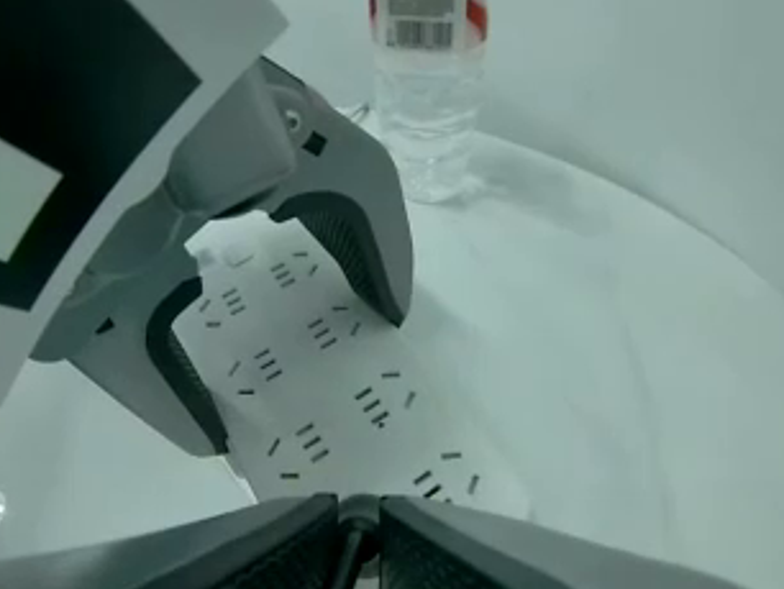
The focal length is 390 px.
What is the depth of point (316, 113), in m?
0.121
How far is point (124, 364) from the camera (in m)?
0.126
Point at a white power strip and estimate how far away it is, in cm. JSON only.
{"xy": [326, 398], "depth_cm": 16.6}
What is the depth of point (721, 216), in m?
0.218
